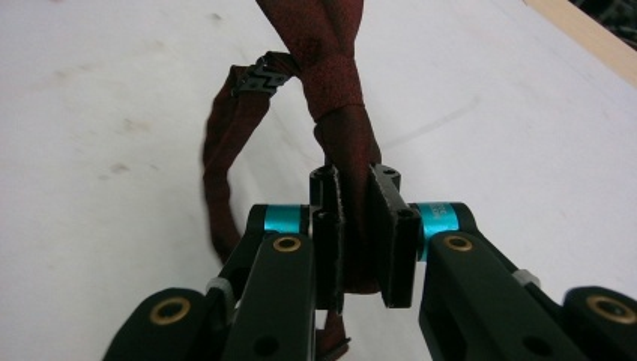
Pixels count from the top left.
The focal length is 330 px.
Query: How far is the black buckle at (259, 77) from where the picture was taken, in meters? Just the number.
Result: 0.118
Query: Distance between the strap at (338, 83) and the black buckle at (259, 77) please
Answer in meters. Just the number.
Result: 0.037
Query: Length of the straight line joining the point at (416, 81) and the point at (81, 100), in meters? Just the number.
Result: 0.232
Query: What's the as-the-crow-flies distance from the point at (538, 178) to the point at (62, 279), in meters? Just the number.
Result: 0.272
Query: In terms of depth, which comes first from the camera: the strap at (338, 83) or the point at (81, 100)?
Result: strap at (338, 83)
